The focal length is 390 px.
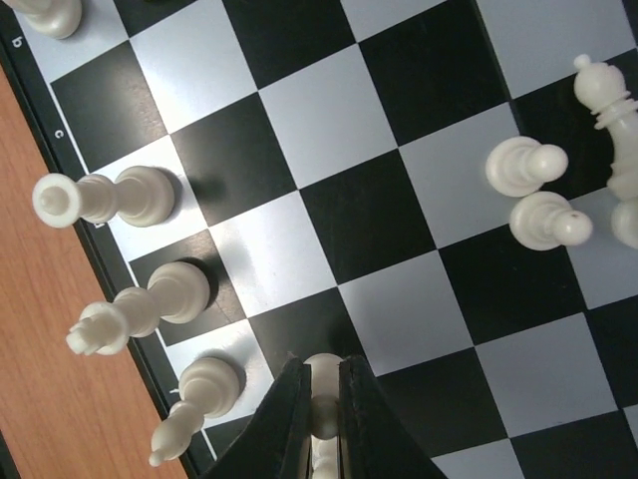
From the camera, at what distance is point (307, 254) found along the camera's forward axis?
120 millimetres

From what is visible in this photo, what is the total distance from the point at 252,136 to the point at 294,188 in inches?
0.79

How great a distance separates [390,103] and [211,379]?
3.91 inches

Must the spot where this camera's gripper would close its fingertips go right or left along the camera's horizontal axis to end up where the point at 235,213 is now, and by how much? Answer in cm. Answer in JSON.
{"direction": "left", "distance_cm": 2.7}

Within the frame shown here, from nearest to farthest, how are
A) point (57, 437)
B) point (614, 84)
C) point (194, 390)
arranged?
1. point (614, 84)
2. point (194, 390)
3. point (57, 437)

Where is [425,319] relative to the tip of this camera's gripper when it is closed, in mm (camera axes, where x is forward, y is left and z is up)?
(22, -31, 9)

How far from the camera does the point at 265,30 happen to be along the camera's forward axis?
113 mm

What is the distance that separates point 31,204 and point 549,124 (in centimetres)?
18.3

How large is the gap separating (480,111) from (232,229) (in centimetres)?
8.0

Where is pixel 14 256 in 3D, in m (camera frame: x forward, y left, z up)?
(0.157, 0.124, -0.007)

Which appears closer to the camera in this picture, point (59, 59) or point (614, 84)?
point (614, 84)

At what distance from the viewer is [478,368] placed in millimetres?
117

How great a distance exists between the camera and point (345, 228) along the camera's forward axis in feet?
0.385

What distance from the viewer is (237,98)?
0.117 metres

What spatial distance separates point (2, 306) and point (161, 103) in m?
0.116

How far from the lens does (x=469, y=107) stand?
0.108m

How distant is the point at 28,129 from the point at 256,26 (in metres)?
0.102

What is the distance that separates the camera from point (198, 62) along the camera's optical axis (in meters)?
0.118

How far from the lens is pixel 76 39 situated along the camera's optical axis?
123 millimetres

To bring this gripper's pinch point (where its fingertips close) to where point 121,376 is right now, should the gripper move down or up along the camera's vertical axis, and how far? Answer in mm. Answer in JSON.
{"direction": "down", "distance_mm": 22}

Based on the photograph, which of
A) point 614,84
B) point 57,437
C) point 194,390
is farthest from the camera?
point 57,437

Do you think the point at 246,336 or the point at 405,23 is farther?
the point at 246,336

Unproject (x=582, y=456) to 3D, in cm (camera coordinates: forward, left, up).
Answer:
(11.7, -7.9, -6.6)

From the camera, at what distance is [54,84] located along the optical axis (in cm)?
12.6

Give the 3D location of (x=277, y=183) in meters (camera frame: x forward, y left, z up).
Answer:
(0.119, 0.013, 0.017)

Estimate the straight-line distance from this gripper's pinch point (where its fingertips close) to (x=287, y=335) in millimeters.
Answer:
32

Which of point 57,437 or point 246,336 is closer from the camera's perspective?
point 246,336
